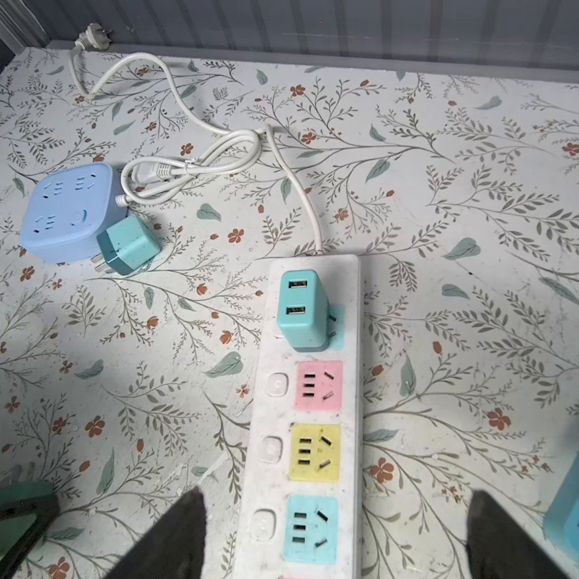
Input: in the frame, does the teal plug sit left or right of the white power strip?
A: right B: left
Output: B: left
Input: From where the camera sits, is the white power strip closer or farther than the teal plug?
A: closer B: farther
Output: A: closer
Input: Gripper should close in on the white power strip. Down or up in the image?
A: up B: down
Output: B: down
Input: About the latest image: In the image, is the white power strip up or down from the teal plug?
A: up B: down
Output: B: down
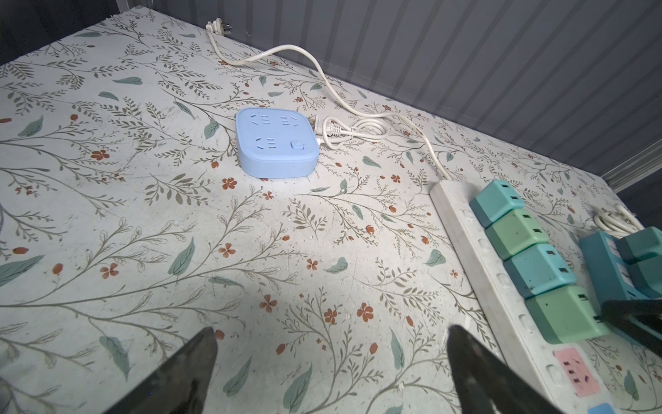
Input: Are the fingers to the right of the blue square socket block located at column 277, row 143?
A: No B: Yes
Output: B: Yes
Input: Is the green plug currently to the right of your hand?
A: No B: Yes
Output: B: Yes
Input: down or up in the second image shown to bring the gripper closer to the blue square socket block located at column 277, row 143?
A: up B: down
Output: A: up
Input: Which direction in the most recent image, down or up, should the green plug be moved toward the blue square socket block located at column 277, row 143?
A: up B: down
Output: A: up
